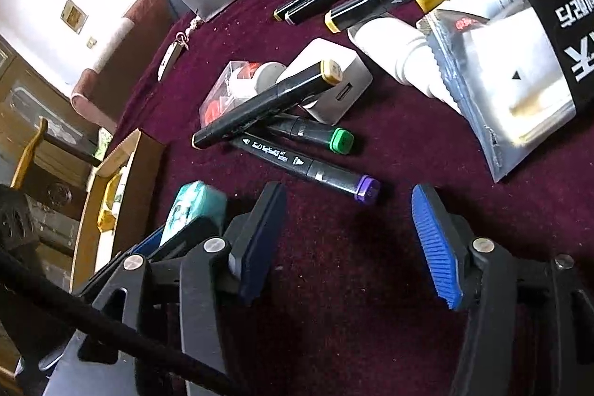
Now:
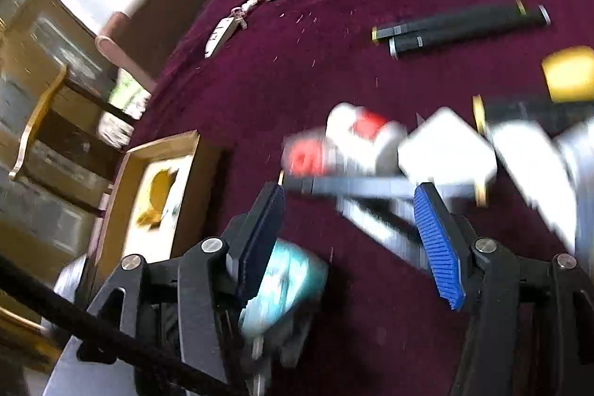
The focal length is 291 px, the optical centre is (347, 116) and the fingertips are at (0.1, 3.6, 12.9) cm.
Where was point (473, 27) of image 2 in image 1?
out of view
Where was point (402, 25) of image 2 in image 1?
out of view
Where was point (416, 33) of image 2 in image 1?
out of view
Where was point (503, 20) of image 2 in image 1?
out of view
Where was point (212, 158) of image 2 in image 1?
[156, 152]
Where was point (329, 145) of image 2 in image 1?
[226, 95]
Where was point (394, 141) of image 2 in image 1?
[272, 72]
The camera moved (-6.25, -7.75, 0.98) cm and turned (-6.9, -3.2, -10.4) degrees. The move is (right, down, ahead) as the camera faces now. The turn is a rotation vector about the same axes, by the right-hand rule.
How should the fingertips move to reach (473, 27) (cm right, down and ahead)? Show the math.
Same point in image 1: out of view, so can't triangulate
Depth by eye: about 21.7 cm
Right of the camera: about 10.4 cm
Down from the camera: about -7.4 cm
From the fingertips = (right, down, depth) - fingertips = (10.4, -7.4, 21.7) - (0.1, 3.6, 12.9) = (10.3, -11.0, 8.8) cm
Between the fingers? no
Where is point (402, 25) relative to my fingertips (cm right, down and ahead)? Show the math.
Same point in image 1: out of view, so can't triangulate
Depth by eye: about 25.3 cm
Right of the camera: about 5.0 cm
Down from the camera: about -8.3 cm
From the fingertips = (right, down, depth) - fingertips = (5.0, -8.3, 25.3) - (0.1, 3.6, 12.9) = (4.9, -11.9, 12.4) cm
Between the fingers? no
